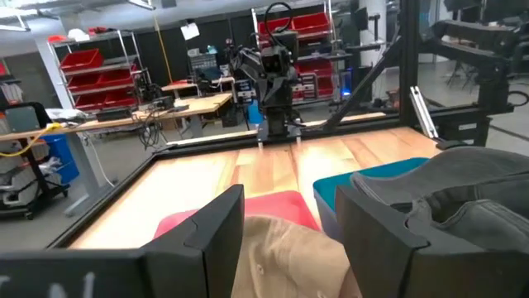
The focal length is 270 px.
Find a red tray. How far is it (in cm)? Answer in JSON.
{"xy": [87, 59], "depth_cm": 498.1}
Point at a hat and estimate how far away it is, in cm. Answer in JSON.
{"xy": [293, 265], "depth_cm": 20.5}
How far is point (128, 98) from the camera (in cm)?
504.6
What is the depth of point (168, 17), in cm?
485.6
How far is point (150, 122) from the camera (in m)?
2.32
